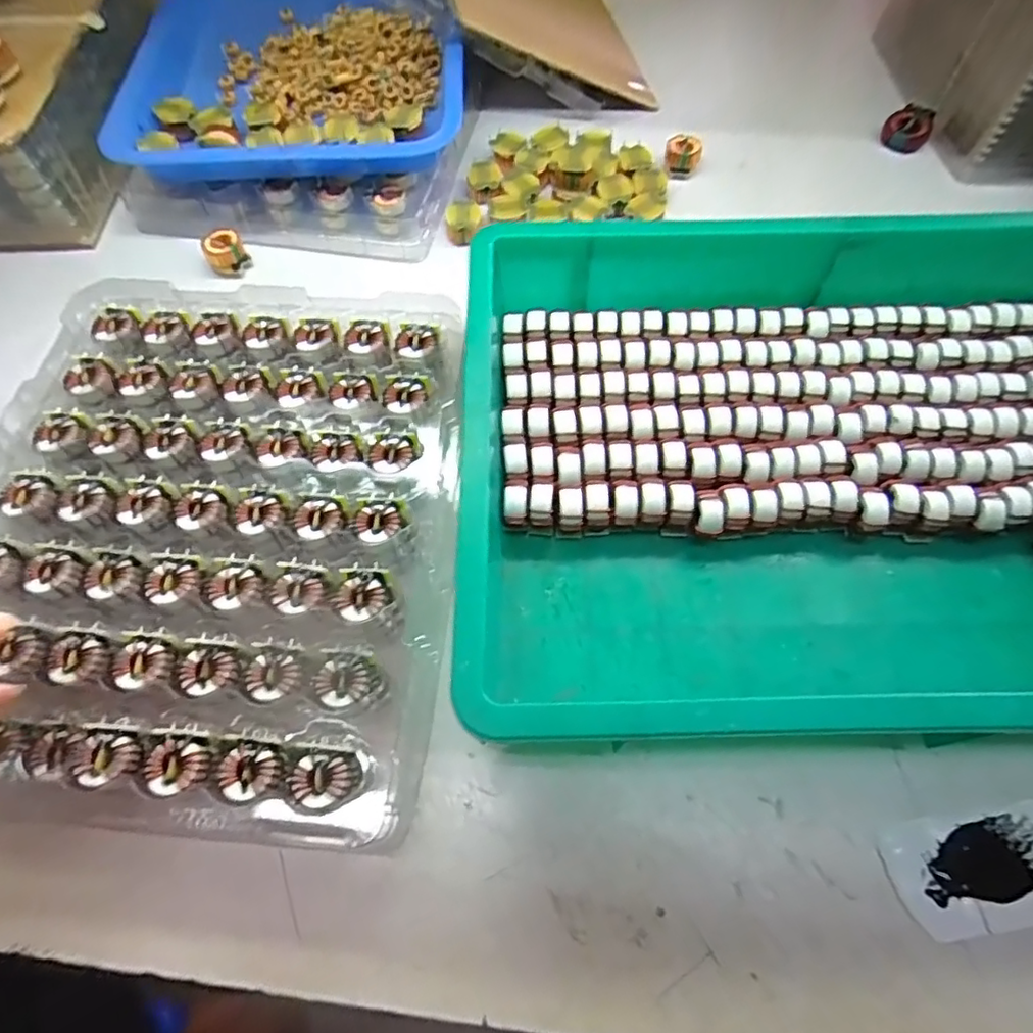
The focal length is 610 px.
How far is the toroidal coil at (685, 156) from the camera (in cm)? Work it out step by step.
Opposite edges: (683, 133), (683, 179)
Actual span ≈ 3.7 cm
Span in the image = 179 - 133 = 46 px
Depth = focal length * actual span / span in the image = 610 * 3.7 / 46 = 49.1 cm
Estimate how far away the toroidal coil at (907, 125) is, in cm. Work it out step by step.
Opposite edges: (916, 104), (897, 153)
Actual span ≈ 4.3 cm
Span in the image = sqrt((916 - 897)^2 + (153 - 104)^2) = 53 px
Depth = focal length * actual span / span in the image = 610 * 4.3 / 53 = 49.5 cm
